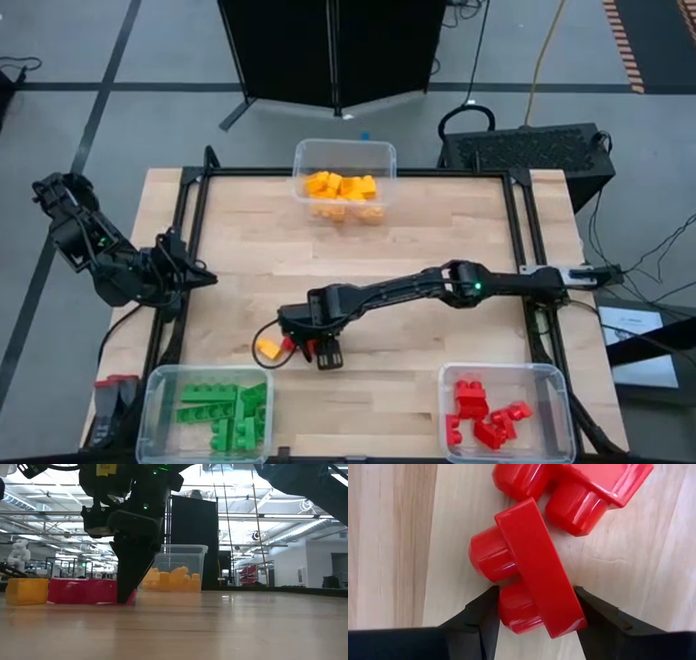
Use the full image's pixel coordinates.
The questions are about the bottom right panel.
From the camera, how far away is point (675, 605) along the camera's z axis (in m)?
0.10

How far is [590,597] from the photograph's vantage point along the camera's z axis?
0.289 feet

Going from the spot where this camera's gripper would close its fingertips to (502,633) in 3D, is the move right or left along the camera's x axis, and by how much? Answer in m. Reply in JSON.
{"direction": "left", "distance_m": 0.023}

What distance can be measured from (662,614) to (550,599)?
75mm

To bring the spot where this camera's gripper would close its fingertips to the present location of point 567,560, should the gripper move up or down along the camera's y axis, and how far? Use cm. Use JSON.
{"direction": "up", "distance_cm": 2.0}

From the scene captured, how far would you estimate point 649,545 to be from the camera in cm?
9.7

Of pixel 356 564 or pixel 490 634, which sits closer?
pixel 490 634

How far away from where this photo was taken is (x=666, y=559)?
9.7cm

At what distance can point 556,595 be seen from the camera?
0.257 ft

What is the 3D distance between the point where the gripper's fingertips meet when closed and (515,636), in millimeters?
32

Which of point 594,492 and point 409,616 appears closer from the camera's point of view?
point 594,492

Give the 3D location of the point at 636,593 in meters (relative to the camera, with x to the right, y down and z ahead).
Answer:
(0.066, 0.018, 0.101)

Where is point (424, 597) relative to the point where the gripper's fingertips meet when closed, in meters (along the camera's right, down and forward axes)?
(-0.073, 0.003, 0.001)

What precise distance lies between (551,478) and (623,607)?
0.08m

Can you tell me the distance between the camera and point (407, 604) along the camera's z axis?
112 mm

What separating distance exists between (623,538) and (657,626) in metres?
0.06

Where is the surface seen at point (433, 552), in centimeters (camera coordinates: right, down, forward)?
(-5.4, -0.6, 10.5)

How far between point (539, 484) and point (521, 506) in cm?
1.8

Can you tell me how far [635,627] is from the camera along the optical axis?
0.06 metres

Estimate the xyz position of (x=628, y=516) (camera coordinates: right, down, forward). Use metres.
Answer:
(0.057, -0.025, 0.095)

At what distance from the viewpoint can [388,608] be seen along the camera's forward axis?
114mm

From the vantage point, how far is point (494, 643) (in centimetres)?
7.9

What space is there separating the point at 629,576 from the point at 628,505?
39 mm

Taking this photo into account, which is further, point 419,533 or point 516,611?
point 419,533

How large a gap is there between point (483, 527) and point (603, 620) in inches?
3.00
